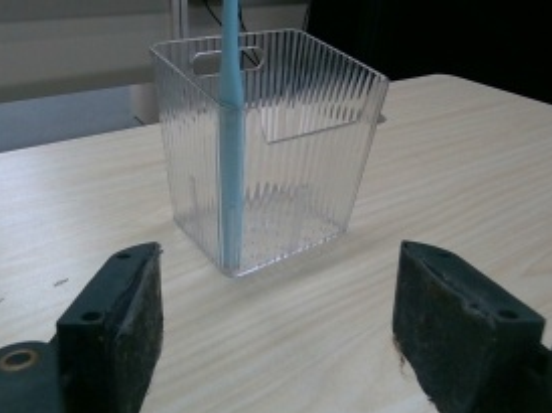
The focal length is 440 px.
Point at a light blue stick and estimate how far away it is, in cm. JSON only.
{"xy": [230, 131], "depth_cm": 20.5}
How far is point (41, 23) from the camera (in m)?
1.452
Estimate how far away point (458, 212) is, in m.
0.335
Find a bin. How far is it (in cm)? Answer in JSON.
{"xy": [272, 152], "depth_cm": 22.2}
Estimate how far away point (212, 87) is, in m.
0.282
